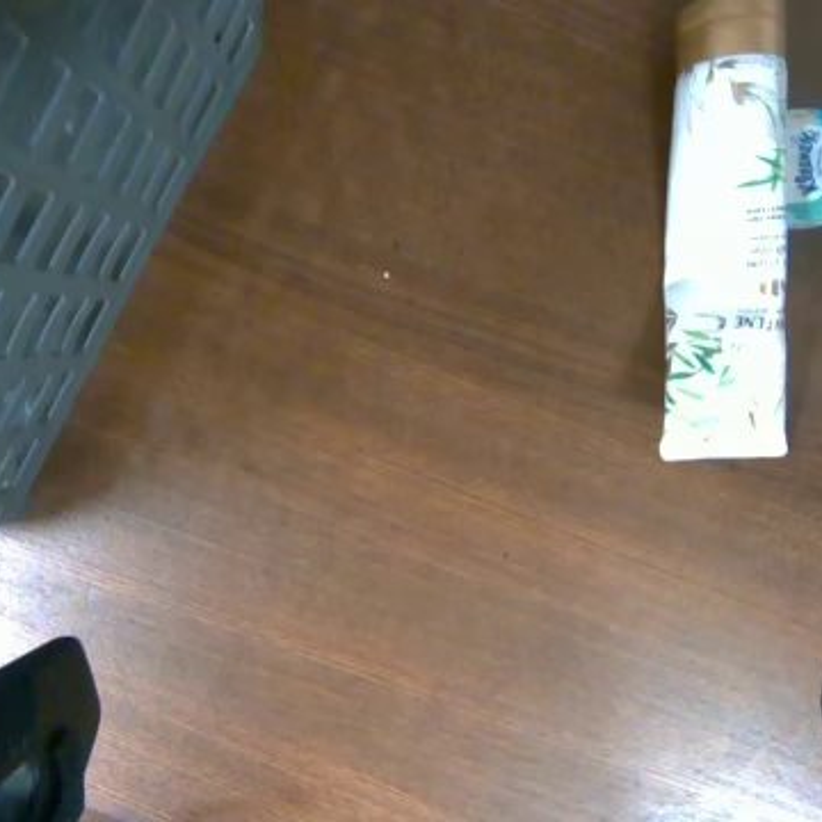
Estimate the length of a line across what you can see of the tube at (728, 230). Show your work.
Real size ≈ 5.2 cm
Endpoints: (667, 230), (786, 230)
Apparent size = 786 − 667 = 119 px
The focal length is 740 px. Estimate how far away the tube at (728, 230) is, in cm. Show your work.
Depth = focal length × real size ÷ apparent size = 740 × 5.2 ÷ 119 = 32.3 cm
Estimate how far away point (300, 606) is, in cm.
38.5
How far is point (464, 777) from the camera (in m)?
0.389
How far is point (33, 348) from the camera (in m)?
0.299
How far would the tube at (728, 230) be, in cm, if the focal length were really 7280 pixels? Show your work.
Depth = focal length × real size ÷ apparent size = 7280 × 5.2 ÷ 119 = 318.1 cm
